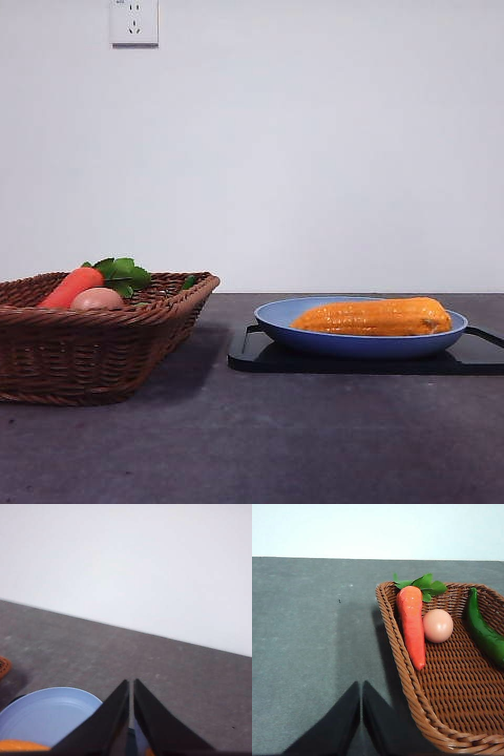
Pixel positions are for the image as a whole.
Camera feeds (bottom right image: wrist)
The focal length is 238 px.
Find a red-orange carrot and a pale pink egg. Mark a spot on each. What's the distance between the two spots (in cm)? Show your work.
Red-orange carrot: pixel (412, 622), depth ≈ 32.5 cm
Pale pink egg: pixel (437, 625), depth ≈ 32.6 cm
Offset across the image ≈ 3.5 cm
Depth offset = 32.6 - 32.5 = 0.1 cm
Total distance = √(offset across the image² + depth offset²) = √(3.5² + 0.1²) = 3.5 cm
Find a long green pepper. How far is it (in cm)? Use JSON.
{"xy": [492, 639], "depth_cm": 31.2}
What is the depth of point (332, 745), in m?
0.070
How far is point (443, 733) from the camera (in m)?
0.167
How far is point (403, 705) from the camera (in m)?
0.264
